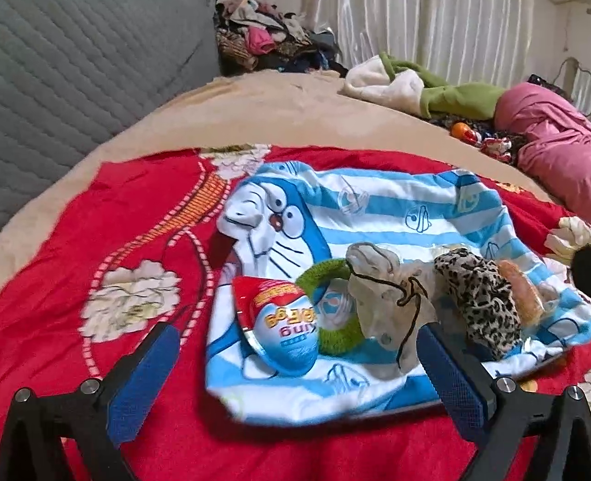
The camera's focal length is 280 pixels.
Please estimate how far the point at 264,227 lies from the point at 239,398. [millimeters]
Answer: 138 mm or so.
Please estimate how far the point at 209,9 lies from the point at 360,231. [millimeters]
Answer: 1575 mm or so.
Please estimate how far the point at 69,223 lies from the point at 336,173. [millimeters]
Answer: 336 mm or so.
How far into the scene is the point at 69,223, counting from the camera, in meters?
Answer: Close to 0.273 m.
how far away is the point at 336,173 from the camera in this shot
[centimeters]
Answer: I'd say 31.6 cm.
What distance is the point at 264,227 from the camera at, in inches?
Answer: Close to 9.1 in.
